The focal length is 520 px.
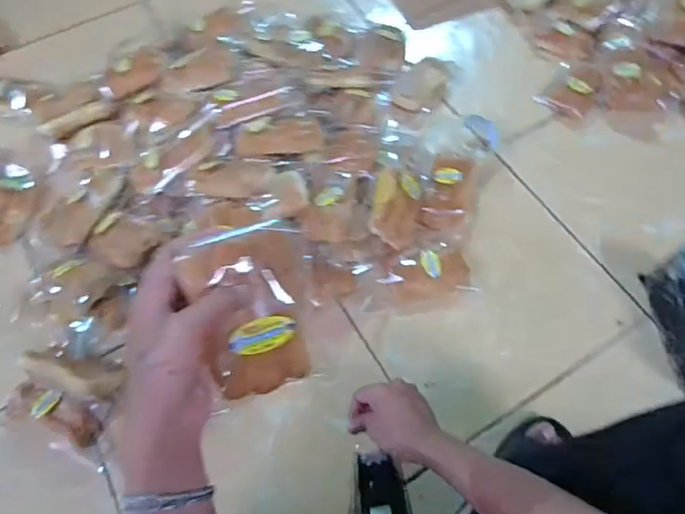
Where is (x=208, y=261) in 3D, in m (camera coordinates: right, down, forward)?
(-0.099, 0.003, 0.396)

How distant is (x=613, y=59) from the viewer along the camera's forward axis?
0.992 m

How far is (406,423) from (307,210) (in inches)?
15.35

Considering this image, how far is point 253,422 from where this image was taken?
2.501 feet

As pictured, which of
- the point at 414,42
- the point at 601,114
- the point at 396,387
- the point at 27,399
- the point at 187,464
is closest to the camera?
the point at 187,464

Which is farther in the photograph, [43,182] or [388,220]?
[43,182]

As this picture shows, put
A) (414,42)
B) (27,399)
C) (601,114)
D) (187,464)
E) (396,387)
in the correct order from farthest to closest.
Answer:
(414,42), (601,114), (27,399), (396,387), (187,464)

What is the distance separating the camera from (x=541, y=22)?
1.128m

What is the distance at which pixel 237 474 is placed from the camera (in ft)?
2.406

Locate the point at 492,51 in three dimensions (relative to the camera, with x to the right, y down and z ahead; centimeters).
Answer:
(32.5, -44.5, 110.4)

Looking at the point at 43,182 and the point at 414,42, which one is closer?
the point at 43,182

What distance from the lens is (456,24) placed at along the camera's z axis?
1219mm

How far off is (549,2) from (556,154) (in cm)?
40.1

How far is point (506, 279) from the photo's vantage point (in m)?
0.825

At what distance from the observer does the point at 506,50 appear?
1083 millimetres

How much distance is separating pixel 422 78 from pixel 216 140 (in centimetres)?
44.0

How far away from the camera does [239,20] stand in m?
1.193

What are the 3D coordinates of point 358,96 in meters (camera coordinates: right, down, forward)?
(0.032, -0.318, 1.031)

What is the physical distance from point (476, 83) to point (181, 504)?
0.998 m

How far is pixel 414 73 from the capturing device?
105.8 cm

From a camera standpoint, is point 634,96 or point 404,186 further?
point 634,96

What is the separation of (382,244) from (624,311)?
0.400 meters

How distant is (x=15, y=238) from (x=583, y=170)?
1.054 metres
